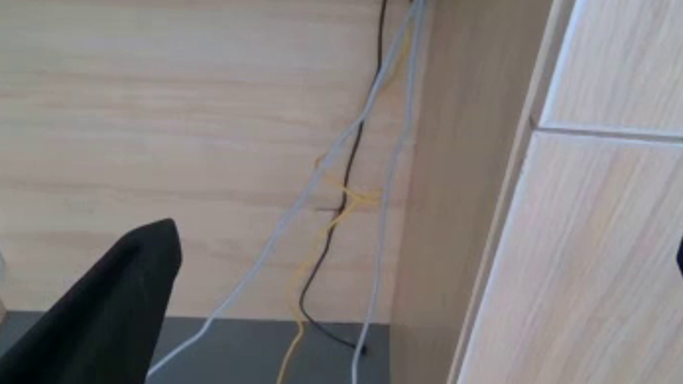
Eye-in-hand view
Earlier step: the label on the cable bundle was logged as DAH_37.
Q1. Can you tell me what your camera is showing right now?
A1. Several thin cords hang in front of a light wood-grain panel, with more wood-grain surfaces on the right, a dark grey area below and a black gripper finger at the lower left.

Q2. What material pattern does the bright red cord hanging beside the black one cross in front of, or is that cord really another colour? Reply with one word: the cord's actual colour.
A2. Yellow

Q3. From this vantage point, how far off is point (400,227)? Use centimetres.
A3. 110.5 cm.

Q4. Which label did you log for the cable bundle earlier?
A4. The label logged for the cable bundle was DAH_37.

Q5. Where along the depth axis is point (542,144), counting from the camera? Use centimetres.
A5. 39.1 cm.

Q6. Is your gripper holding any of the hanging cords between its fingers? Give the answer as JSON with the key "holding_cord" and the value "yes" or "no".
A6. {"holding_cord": "no"}

Q7. Nearer to camera: the point located at (605,314), or point (148,154)?
A7. The point located at (605,314).

